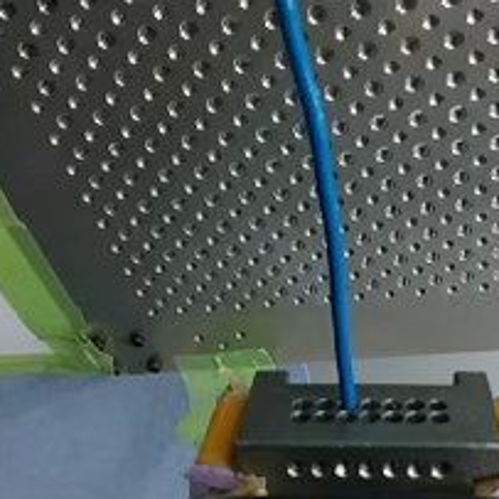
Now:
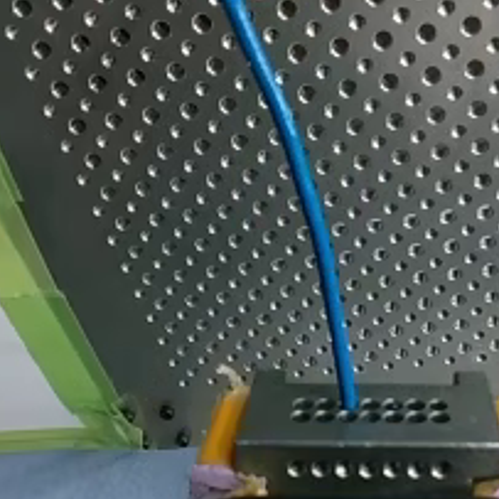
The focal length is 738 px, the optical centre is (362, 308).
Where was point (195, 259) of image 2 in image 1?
[159, 190]
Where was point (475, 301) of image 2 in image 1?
[447, 234]
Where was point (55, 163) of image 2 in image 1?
[6, 89]
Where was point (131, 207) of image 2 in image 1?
[89, 136]
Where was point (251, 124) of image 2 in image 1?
[215, 50]
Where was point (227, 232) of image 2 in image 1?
[192, 163]
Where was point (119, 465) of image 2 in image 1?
[89, 387]
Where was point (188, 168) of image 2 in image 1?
[148, 96]
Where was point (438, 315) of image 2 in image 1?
[410, 248]
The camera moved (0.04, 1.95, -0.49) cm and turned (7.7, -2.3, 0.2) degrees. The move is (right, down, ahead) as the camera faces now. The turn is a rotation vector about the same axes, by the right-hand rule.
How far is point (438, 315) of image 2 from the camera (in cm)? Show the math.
Match in image 1: (410, 248)
Lens distortion: small
Without the rotation = (410, 248) rotated by (-7.7, 2.3, -0.2) degrees = (440, 347)
Parallax in y = 347 - 315 = 32 px
Pixels from centre = 347 - 308 = 39 px
Depth = (focal length * move down - pixels from centre * move ahead) / parallax = (738 * 1.95 - 39 * (-0.49)) / 32 = (1439.1 - (-19.11)) / 32 = 1458.21 / 32 = 45.6 cm
